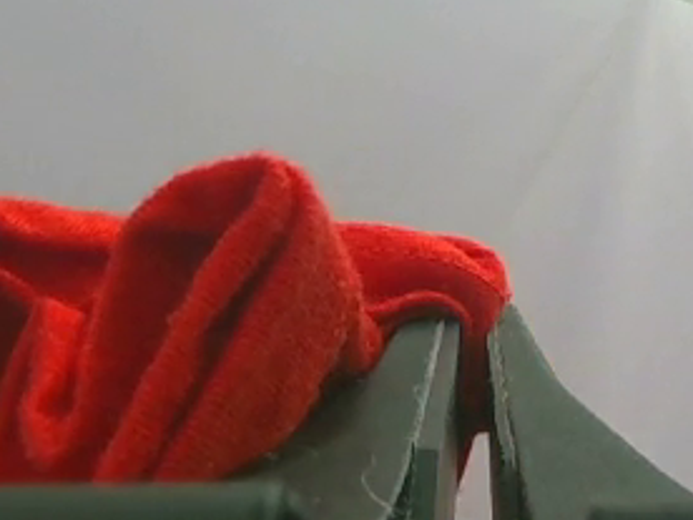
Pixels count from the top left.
A string stretched from point (242, 378) to point (402, 322) would measure 35 millimetres.
Point (237, 388) has a depth from the camera of 98 millimetres.
The extra depth of point (490, 229) over point (242, 378) is 895 millimetres.
Of the two, point (573, 481) and point (402, 322), the one nearest the camera is point (573, 481).
The real-world distance between point (207, 378) and point (237, 388) is approximately 4 millimetres.
The estimated depth of point (317, 388) from the camera is 103 millimetres.
